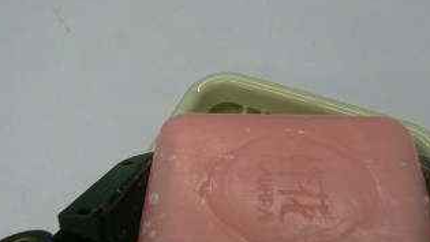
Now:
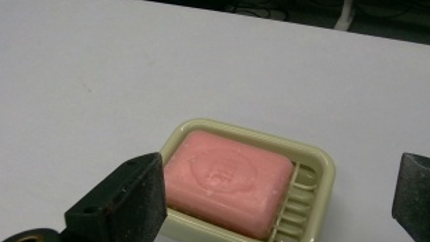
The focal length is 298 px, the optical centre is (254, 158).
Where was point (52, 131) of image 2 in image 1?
[18, 87]
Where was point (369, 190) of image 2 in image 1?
out of view
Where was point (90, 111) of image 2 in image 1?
[70, 59]
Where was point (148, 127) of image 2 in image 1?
[150, 84]
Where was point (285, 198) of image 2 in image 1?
hidden
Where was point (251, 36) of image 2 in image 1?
out of view
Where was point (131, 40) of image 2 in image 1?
out of view
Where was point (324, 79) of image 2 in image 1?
[400, 18]
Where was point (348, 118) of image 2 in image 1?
out of view
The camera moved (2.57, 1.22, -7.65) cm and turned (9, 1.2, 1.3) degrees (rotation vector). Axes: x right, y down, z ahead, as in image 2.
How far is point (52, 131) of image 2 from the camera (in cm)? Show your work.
Match in image 1: (18, 87)
Lens distortion: small
Without the rotation = (18, 87) rotated by (-9, -1.2, -1.3) degrees = (12, 140)
Disparity in x = 12 - 52 = -40 px
Pixels from centre = 12 - 254 = -242 px
Depth = (focal length * move right - pixels from centre * move ahead) / disparity = (298 * 2.57 - (-242) * (-7.65)) / (-40) = (765.86 - 1851.3) / (-40) = -1085.44 / (-40) = 27.1 cm
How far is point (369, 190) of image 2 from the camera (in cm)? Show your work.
Match in image 1: out of view, so can't triangulate
Estimated depth ~ 22.2 cm
